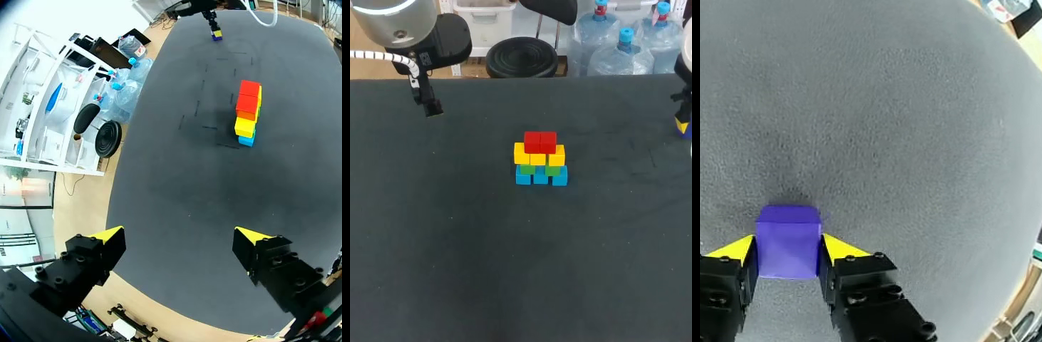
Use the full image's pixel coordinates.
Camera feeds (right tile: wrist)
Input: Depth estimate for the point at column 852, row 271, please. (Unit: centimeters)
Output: By my estimate, the point at column 852, row 271 is 7.5 cm from the camera.
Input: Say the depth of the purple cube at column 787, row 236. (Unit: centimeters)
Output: Relative to the camera, the purple cube at column 787, row 236 sits at a depth of 8.5 cm.
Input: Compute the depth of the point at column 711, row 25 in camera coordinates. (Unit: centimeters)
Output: From the lens, the point at column 711, row 25 is about 9.4 cm away.
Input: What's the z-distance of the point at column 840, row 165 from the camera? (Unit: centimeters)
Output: The distance from the camera to the point at column 840, row 165 is 12.8 cm.
